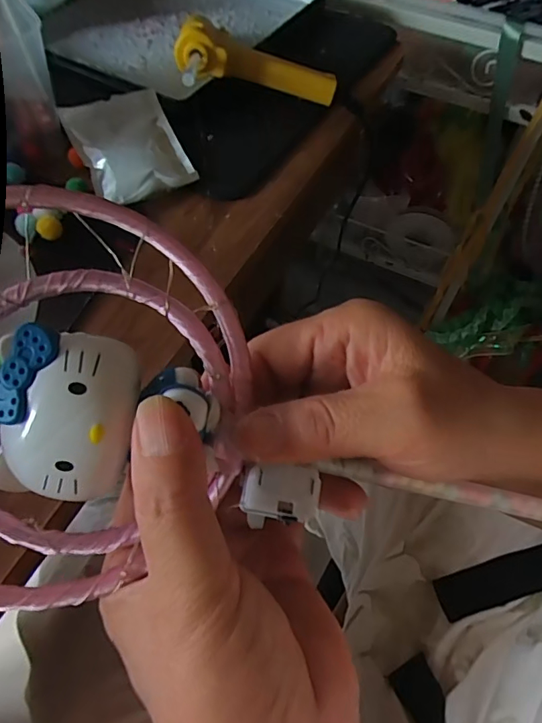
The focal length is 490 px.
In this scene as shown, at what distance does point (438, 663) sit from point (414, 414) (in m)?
0.30

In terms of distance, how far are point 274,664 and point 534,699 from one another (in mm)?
253

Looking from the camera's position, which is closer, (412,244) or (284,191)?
(284,191)

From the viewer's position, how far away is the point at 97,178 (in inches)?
13.40

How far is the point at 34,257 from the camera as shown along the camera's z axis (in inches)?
12.06

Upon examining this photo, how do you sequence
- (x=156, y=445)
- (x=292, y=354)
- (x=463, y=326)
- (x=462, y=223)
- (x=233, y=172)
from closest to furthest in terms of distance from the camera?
(x=156, y=445)
(x=292, y=354)
(x=233, y=172)
(x=462, y=223)
(x=463, y=326)

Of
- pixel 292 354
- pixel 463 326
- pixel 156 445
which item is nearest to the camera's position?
pixel 156 445

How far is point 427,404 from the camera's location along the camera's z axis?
15.7 centimetres

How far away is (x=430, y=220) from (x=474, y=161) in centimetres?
10.2

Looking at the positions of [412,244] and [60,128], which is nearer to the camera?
[60,128]

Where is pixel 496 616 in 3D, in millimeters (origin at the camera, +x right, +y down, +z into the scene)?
(170, 192, 369)

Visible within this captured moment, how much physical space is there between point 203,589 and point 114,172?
0.970 feet

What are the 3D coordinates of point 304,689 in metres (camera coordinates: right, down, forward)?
(0.010, 0.094, 0.141)

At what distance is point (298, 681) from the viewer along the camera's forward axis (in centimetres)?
14.0

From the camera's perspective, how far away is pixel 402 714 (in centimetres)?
34.3

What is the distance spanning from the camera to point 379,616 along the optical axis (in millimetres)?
391

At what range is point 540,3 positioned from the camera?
1.625 ft

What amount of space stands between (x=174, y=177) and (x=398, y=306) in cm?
66.0

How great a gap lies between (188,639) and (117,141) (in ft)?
1.10

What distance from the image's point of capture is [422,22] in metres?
0.54

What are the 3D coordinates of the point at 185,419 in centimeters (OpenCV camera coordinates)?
(-2.5, 1.7, 14.6)

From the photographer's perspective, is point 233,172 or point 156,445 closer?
point 156,445

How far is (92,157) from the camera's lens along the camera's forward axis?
13.78 inches
